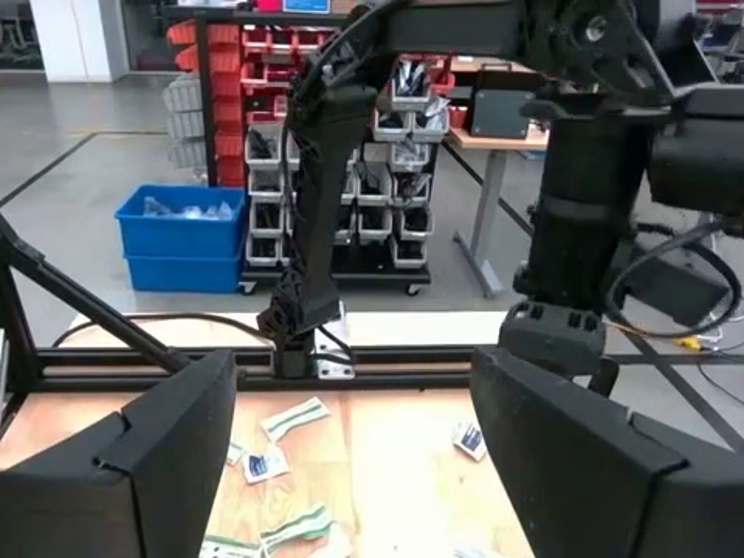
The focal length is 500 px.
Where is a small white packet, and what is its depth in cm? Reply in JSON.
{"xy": [264, 465], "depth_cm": 58.0}
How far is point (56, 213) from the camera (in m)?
3.193
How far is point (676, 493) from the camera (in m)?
0.054
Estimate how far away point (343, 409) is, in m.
0.660
